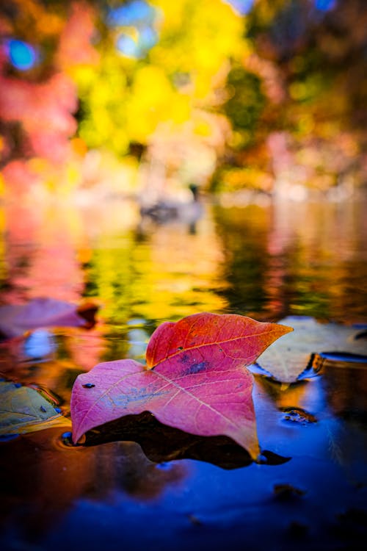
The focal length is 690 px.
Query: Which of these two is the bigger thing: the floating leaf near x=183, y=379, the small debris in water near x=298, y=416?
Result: floating leaf
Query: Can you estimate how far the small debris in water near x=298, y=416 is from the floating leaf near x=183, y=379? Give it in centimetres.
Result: 4.9
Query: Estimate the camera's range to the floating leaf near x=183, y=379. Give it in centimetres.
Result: 26.2
